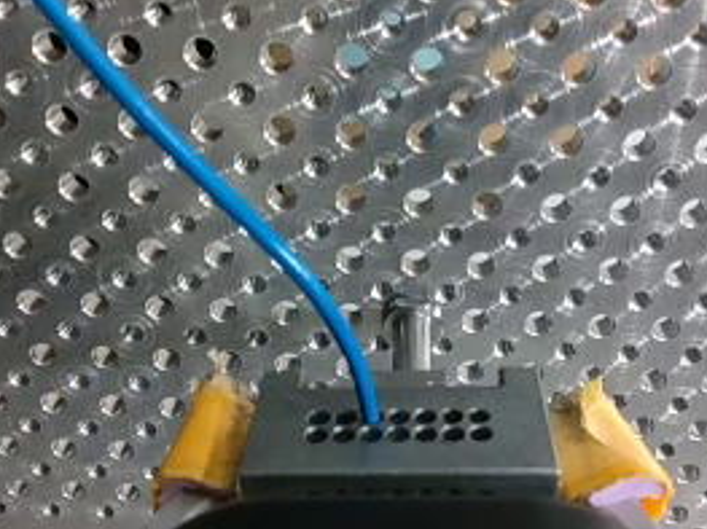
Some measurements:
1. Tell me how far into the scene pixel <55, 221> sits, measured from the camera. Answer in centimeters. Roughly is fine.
around 25 centimeters
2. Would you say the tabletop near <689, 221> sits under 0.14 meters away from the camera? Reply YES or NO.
NO
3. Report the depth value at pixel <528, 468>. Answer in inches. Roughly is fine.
around 4 inches
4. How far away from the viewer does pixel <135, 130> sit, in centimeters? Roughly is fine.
around 23 centimeters
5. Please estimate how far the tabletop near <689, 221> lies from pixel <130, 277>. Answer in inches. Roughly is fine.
around 7 inches
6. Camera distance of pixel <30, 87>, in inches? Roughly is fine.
around 9 inches
